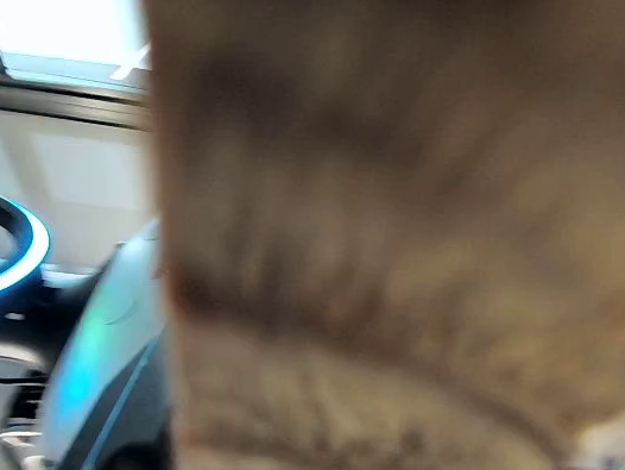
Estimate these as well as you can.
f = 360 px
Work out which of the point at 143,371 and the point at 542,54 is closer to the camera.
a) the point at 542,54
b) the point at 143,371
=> a
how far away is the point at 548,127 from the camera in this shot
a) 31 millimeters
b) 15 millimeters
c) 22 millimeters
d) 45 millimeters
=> d
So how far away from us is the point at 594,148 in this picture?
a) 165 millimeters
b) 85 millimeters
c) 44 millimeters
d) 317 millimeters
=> c
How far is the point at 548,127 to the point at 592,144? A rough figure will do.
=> 6 millimeters
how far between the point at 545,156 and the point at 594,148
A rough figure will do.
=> 6 millimeters
